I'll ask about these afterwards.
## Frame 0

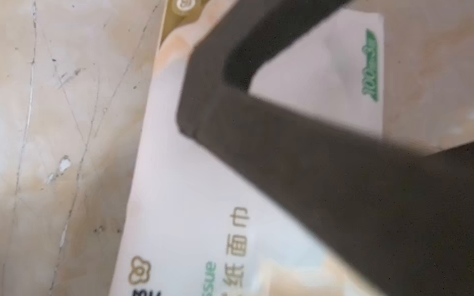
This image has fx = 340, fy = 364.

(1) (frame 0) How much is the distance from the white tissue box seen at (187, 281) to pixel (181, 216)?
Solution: The distance is about 1.9 centimetres.
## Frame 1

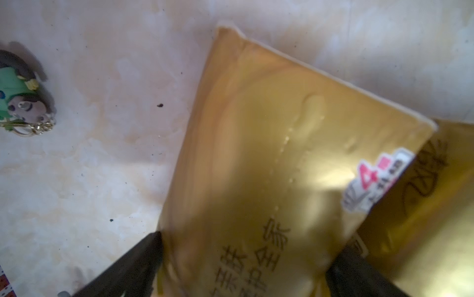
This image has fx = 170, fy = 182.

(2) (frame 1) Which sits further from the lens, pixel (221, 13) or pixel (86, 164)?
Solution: Pixel (86, 164), it's more distant.
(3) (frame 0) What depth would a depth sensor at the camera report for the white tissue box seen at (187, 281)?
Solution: 10.0 centimetres from the camera.
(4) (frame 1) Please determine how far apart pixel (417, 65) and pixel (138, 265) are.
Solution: approx 19.4 centimetres
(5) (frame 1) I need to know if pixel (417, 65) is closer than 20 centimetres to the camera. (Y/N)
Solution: Y
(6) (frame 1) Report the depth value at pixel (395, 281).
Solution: It's about 6.8 centimetres away.
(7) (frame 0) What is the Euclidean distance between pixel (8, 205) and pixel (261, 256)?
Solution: About 12.5 centimetres, straight-line.
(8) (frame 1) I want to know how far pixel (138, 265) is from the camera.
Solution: 7.7 centimetres.
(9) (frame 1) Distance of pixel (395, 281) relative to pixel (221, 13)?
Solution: They're about 16.2 centimetres apart.
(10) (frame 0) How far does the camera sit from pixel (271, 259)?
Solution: Maybe 10.4 centimetres.
